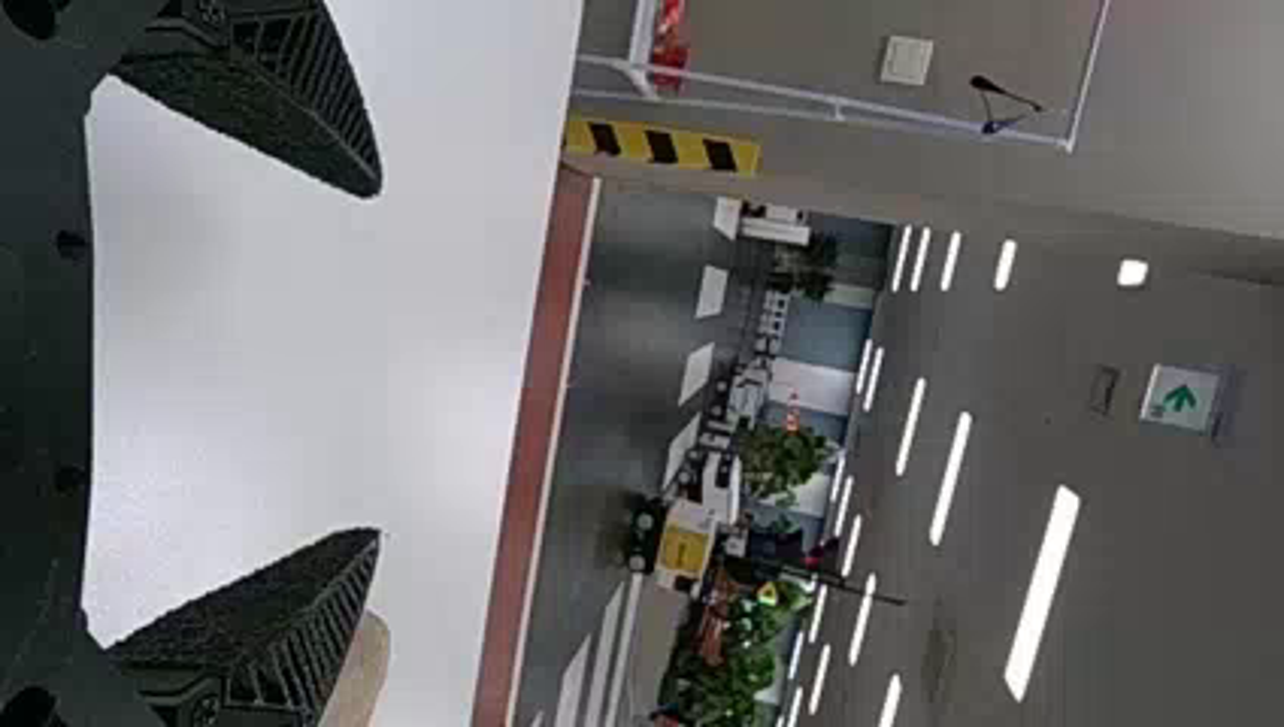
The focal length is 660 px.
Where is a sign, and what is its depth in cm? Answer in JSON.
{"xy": [1179, 401], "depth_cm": 254.9}
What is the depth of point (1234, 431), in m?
2.48
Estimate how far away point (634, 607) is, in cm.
637.0
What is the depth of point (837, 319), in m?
13.34
